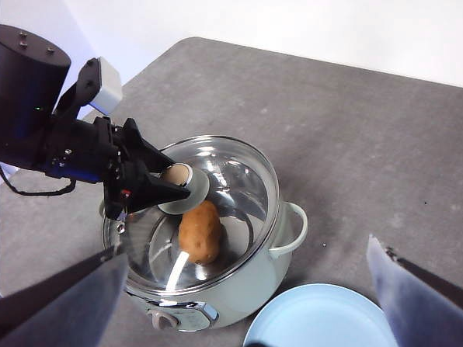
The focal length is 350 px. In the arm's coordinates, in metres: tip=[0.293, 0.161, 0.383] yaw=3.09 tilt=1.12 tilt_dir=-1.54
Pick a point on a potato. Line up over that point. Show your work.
Potato: pixel (200, 231)
Where the gripper would land: below the picture
Gap right in the picture ≈ -0.110 m
Gap up in the picture ≈ 0.201 m
Picture right, in the arm's axes = (cos(yaw), sin(yaw)) = (cos(3.09), sin(3.09)) = (-0.999, 0.052)
Picture up, in the arm's axes = (-sin(yaw), cos(yaw)) = (-0.052, -0.999)
Move = gap right · picture right + gap up · picture up = -0.110 · (-0.999, 0.052) + 0.201 · (-0.052, -0.999) = (0.099, -0.207) m
New position = tip + move = (0.293, 0.161) + (0.099, -0.207) = (0.392, -0.046) m
Distance to move = √(0.099² + (-0.207)²) = 0.229 m
Lined up to begin with (within 0.02 m)? 0.229 ≥ 0.02, so no
